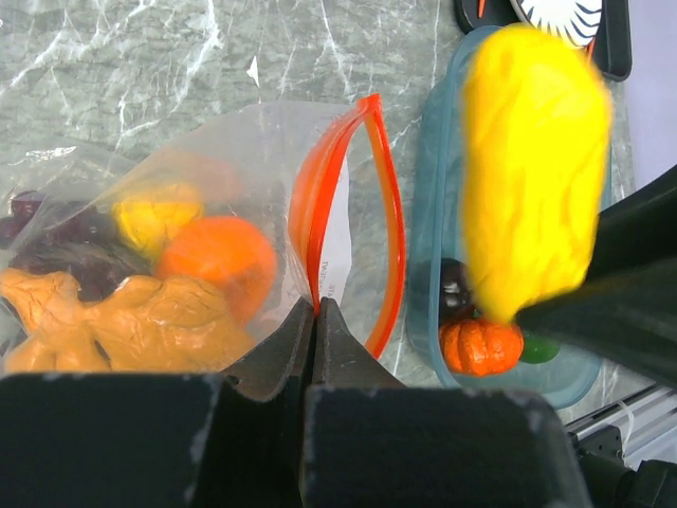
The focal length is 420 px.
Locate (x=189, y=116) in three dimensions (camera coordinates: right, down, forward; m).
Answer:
(-0.119, -0.113, 0.332)

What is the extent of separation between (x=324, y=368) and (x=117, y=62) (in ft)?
1.067

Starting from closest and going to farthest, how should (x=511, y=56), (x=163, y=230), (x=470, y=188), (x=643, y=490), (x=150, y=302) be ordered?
(x=511, y=56), (x=470, y=188), (x=150, y=302), (x=163, y=230), (x=643, y=490)

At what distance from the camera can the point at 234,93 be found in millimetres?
349

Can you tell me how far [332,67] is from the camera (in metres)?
0.396

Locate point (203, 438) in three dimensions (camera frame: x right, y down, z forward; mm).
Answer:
(-11, 15, 34)

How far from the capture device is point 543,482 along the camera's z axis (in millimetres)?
29

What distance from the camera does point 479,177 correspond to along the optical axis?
147mm

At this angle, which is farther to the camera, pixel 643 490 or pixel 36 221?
pixel 643 490

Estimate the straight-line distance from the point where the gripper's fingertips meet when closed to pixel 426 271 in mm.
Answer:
254

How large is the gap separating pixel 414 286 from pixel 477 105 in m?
0.278

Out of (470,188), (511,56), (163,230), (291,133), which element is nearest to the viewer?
(511,56)

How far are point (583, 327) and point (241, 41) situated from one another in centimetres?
33.9

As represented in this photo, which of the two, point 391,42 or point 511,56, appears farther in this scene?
point 391,42

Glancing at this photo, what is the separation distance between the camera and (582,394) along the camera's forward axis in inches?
16.96

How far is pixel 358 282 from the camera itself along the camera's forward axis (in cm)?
39.7

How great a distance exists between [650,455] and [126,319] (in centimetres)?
76.3

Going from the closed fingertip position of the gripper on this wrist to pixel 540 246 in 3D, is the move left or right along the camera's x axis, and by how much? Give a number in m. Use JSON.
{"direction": "right", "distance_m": 0.080}

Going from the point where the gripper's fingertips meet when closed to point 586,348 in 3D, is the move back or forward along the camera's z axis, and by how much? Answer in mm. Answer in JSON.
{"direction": "forward", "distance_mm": 19}

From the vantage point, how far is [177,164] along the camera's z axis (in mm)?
319

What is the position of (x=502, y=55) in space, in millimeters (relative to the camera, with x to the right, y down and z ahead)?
(53, -64, 130)

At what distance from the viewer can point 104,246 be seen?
0.871ft

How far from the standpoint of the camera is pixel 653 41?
2.085 feet

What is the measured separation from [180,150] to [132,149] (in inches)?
1.35

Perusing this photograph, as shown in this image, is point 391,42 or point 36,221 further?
point 391,42

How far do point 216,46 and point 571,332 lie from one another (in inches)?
13.24

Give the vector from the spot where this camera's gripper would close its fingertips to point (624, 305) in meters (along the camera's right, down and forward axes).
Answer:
(0.113, 0.000, 0.004)
